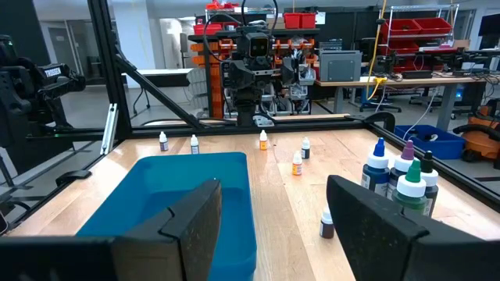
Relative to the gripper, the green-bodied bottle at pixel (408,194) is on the right.
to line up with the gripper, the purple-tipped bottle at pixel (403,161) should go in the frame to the left.
